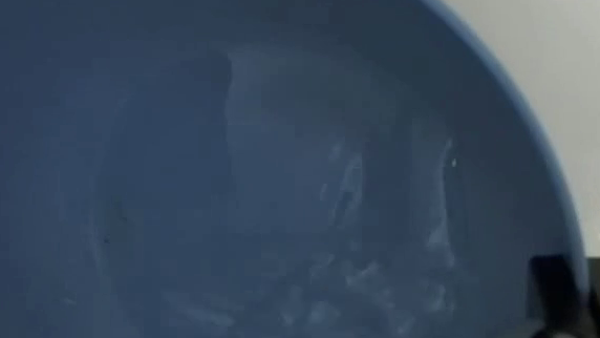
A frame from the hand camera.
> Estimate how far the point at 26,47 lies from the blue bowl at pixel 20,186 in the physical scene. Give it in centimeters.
About 3.8 centimeters apart.
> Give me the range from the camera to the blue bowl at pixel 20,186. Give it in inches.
Estimated at 8.1 inches.
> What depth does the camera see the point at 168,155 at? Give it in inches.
The point at 168,155 sits about 8.4 inches away.
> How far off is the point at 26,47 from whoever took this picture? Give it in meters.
That's 0.184 meters.
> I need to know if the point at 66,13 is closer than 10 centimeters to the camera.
no
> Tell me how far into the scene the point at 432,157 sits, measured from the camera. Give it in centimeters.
19.1 centimeters or so.
